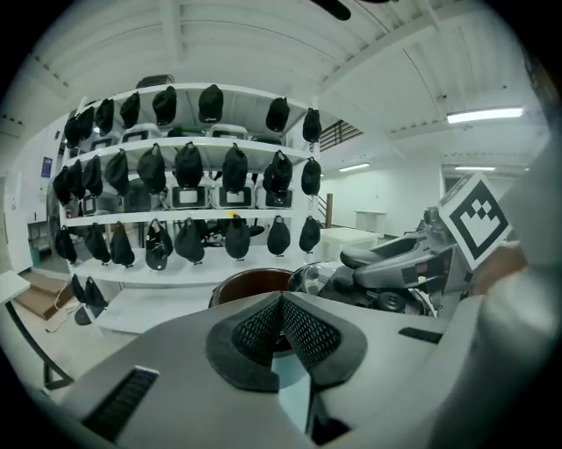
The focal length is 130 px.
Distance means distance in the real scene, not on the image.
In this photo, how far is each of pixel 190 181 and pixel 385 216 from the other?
4.559 meters

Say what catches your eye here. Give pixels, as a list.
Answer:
- lid (311, 279)

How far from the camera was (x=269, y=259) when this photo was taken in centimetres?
107.0

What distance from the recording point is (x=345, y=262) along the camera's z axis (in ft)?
0.572

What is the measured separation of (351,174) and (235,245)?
493.9 centimetres

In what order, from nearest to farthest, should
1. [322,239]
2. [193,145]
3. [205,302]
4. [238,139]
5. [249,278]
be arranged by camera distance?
1. [249,278]
2. [193,145]
3. [238,139]
4. [205,302]
5. [322,239]

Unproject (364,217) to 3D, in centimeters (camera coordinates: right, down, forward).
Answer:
(267.9, -29.4, 373.9)

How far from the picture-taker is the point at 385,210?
3.361 meters

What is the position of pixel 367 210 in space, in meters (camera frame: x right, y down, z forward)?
(2.867, -0.506, 3.846)

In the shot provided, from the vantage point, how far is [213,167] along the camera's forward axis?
1.124m

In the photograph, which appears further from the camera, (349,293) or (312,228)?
(312,228)

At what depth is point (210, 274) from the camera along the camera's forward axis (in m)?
0.733

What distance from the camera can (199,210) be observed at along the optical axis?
665 mm

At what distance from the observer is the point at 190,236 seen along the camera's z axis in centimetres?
59.5

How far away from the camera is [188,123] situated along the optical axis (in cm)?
86.3

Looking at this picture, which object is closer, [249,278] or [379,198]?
[249,278]

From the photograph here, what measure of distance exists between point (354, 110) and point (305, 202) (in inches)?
84.99

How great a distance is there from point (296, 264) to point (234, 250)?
1.656 ft
